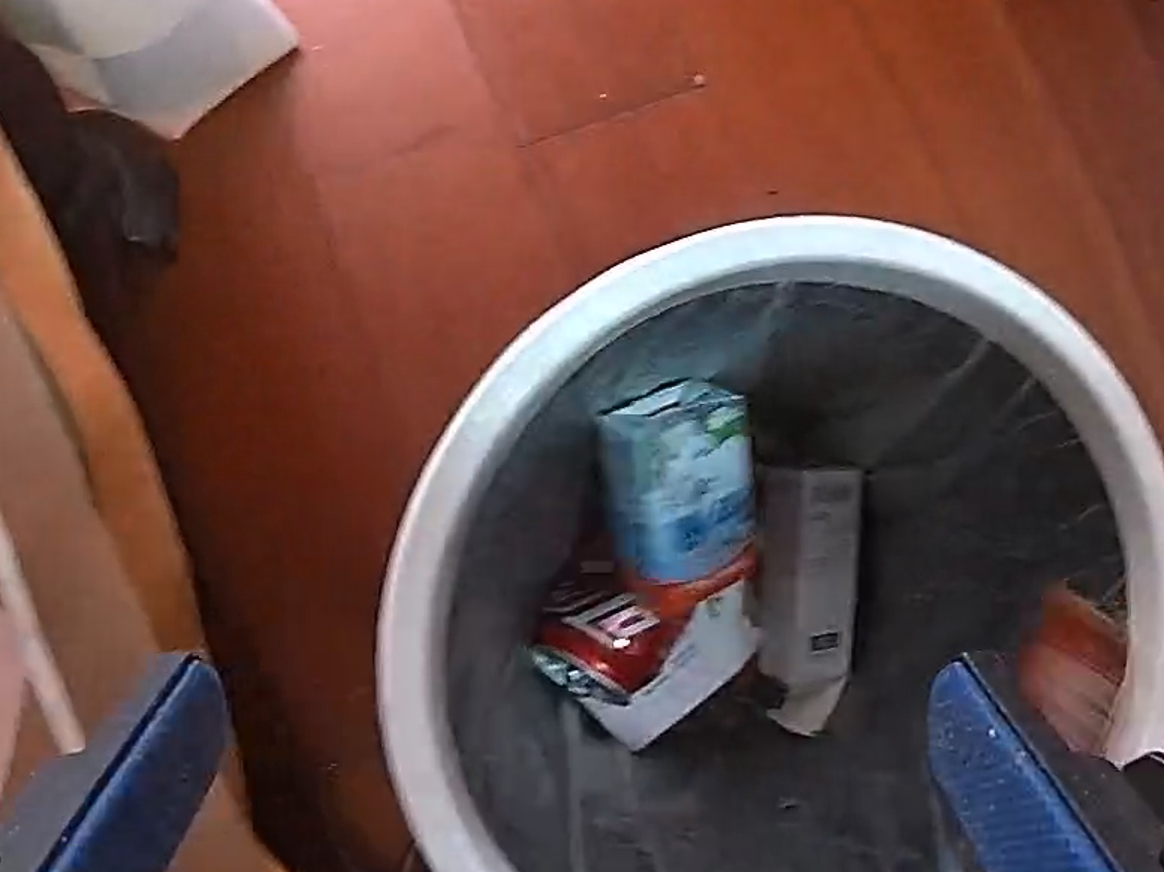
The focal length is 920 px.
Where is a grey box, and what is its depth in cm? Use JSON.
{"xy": [811, 566], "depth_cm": 40.6}
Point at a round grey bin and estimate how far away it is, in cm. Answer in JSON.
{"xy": [413, 534], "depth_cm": 22.9}
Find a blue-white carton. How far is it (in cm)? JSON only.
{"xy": [678, 482], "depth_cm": 38.1}
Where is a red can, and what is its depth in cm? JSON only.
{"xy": [611, 652], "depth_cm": 39.3}
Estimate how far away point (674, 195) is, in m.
0.521
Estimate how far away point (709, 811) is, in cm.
37.0
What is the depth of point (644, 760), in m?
0.426
